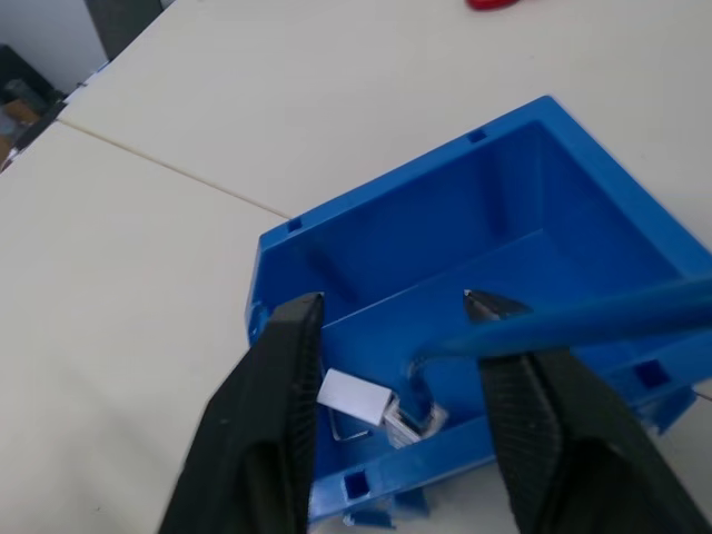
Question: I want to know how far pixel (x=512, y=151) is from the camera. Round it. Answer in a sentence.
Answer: Pixel (x=512, y=151) lies at roughly 19 cm from the camera.

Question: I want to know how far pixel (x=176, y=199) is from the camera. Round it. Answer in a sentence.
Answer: Pixel (x=176, y=199) lies at roughly 39 cm from the camera.

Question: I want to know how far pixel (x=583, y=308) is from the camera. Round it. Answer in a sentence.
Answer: Pixel (x=583, y=308) lies at roughly 6 cm from the camera.

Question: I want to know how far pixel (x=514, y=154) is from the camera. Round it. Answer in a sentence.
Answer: Pixel (x=514, y=154) lies at roughly 19 cm from the camera.

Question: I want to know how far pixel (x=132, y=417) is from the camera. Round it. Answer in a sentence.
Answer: Pixel (x=132, y=417) lies at roughly 28 cm from the camera.

